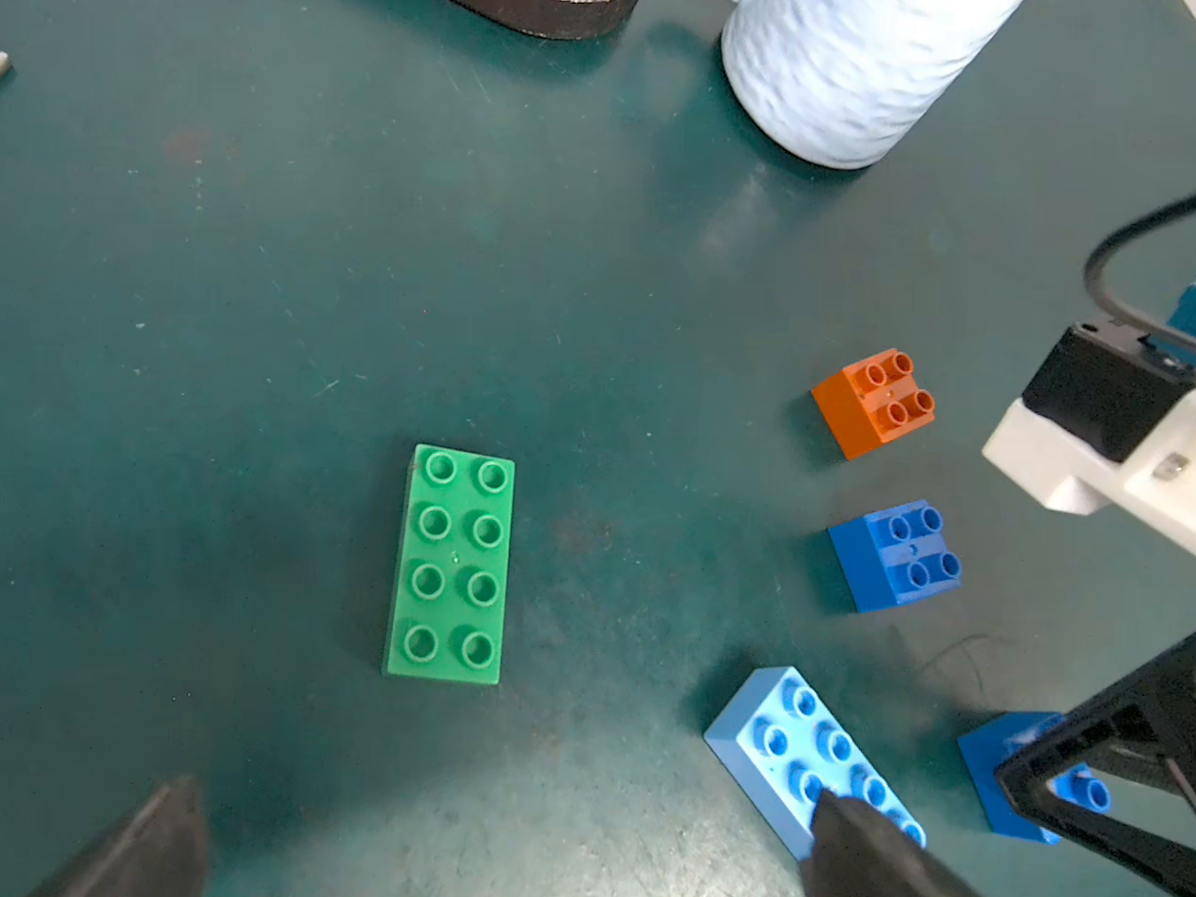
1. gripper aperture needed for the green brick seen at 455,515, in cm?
3.1 cm.
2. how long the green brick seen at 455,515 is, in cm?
6.3 cm.
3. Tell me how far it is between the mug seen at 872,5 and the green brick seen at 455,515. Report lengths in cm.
24.8 cm.
